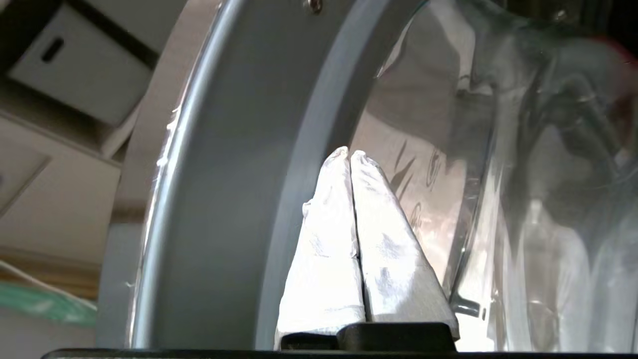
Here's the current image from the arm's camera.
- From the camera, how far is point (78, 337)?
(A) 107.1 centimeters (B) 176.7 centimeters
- A
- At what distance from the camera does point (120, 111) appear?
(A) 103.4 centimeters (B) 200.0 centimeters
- A
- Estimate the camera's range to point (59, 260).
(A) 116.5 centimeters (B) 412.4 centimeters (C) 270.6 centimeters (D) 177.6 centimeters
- A
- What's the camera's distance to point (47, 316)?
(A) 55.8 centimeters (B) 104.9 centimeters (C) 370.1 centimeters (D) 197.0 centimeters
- B
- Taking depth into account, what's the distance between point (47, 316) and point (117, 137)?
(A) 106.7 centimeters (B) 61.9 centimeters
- B
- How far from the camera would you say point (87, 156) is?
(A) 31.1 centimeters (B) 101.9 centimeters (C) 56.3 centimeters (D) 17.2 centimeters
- B
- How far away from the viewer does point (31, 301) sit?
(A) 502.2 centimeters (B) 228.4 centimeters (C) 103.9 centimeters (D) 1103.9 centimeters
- C
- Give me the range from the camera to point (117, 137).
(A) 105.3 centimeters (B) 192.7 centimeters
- A
